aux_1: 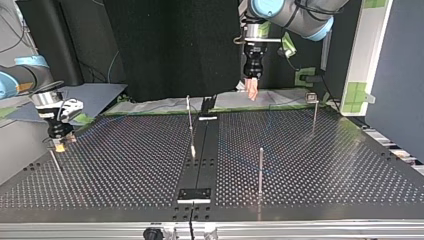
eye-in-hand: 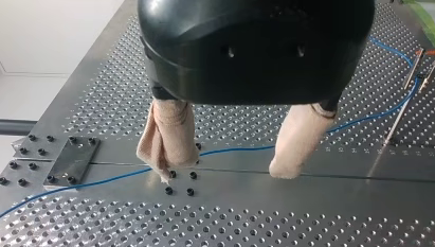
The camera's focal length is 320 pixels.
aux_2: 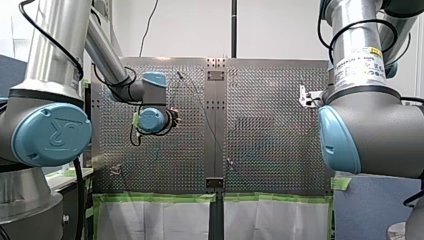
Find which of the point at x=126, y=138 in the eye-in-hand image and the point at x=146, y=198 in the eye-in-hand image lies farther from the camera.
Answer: The point at x=126, y=138 in the eye-in-hand image.
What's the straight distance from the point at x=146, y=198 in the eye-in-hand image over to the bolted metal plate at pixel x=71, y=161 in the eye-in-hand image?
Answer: 13.9 cm.
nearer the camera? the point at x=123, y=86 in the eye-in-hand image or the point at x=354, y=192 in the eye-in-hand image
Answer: The point at x=354, y=192 in the eye-in-hand image.
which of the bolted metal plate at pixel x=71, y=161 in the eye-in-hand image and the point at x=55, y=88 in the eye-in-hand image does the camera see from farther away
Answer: The point at x=55, y=88 in the eye-in-hand image.
